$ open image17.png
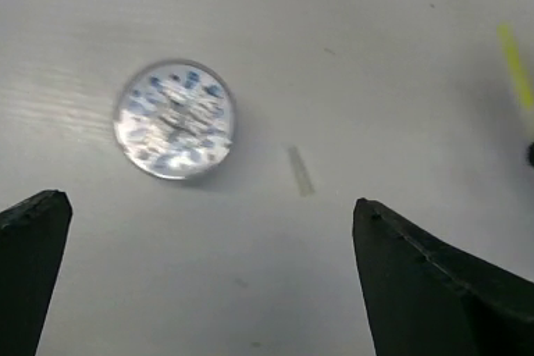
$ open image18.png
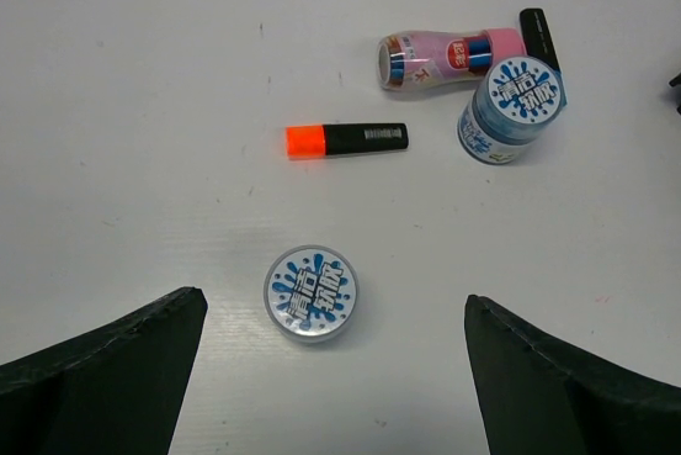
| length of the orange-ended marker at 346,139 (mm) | 104 |
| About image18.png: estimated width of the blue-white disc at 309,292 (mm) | 61 |
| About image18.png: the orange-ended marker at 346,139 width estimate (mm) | 26 |
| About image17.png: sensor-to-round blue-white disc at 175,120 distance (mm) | 279 |
